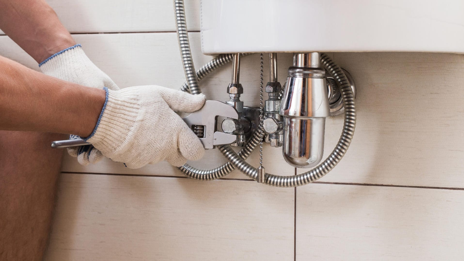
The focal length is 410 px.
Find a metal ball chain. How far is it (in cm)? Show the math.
Position in the image: (262, 109)
Edge pixels: (261, 165), (262, 52)
Apparent size = sqrt((262 - 261)^2 + (165 - 52)^2) = 113 px
Actual size ≈ 16.3 cm
Depth = focal length * actual size / apparent size = 410 * 16.3 / 113 = 59.1 cm
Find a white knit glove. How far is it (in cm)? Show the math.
Position in the image: (147, 127)
Edge pixels: (95, 127), (191, 130)
Apparent size = sqrt((191 - 95)^2 + (130 - 127)^2) = 96 px
Actual size ≈ 12.2 cm
Depth = focal length * actual size / apparent size = 410 * 12.2 / 96 = 52.1 cm
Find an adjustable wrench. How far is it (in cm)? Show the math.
Position in the image: (191, 121)
Edge pixels: (51, 146), (238, 118)
Apparent size = sqrt((238 - 51)^2 + (146 - 118)^2) = 189 px
Actual size ≈ 25.0 cm
Depth = focal length * actual size / apparent size = 410 * 25.0 / 189 = 54.2 cm
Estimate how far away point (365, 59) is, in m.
0.587
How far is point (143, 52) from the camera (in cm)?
65.0
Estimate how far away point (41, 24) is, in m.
0.600
